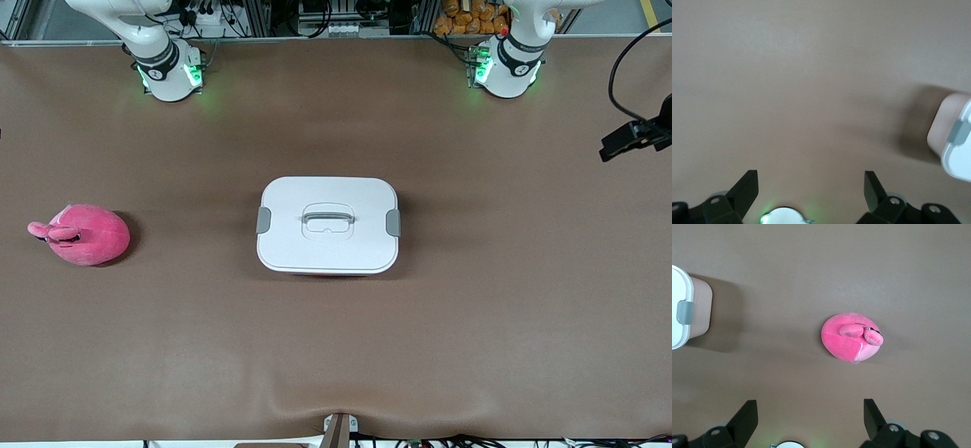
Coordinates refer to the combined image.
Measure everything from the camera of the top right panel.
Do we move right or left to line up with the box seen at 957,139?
right
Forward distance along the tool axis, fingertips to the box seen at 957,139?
around 28.3 cm
